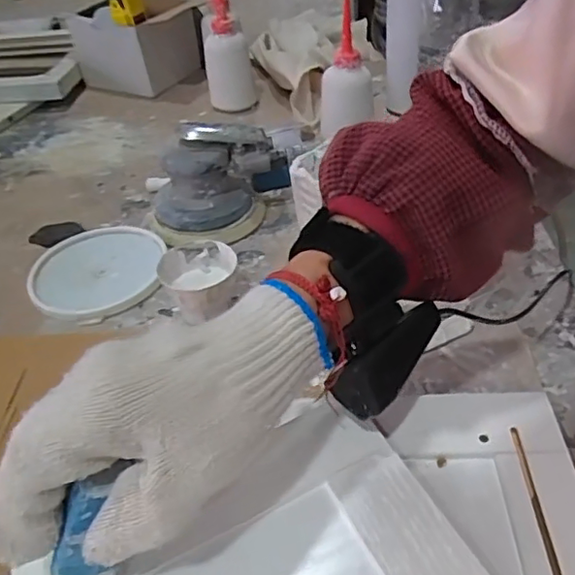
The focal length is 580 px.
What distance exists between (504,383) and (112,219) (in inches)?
16.40

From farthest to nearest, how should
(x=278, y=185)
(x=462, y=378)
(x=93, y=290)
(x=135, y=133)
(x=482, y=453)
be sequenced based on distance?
(x=135, y=133)
(x=278, y=185)
(x=93, y=290)
(x=462, y=378)
(x=482, y=453)

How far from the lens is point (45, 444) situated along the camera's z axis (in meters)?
0.21

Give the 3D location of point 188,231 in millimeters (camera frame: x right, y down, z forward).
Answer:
(-93, -53, 558)

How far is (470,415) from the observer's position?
316 millimetres

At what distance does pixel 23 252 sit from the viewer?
1.920 feet

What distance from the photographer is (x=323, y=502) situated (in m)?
0.28

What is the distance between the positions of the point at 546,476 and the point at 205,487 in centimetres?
17.7

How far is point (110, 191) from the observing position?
65.9cm

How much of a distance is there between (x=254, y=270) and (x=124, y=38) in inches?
18.35

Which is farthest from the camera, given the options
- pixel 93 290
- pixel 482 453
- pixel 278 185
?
pixel 278 185

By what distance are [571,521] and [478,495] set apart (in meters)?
0.04

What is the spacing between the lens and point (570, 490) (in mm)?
283

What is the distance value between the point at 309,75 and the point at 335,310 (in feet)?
1.81

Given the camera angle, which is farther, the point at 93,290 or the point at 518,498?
the point at 93,290

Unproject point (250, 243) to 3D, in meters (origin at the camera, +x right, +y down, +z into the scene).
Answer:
(-0.035, -0.042, 0.563)

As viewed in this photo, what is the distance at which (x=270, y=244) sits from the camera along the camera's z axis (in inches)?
22.15

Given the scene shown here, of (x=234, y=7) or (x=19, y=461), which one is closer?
(x=19, y=461)

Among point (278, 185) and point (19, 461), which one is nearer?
point (19, 461)

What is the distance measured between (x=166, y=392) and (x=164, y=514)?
1.78 inches

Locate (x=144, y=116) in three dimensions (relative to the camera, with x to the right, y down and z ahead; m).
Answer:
(-0.192, -0.230, 0.795)

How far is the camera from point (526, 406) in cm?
31.6

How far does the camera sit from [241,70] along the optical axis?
31.02 inches
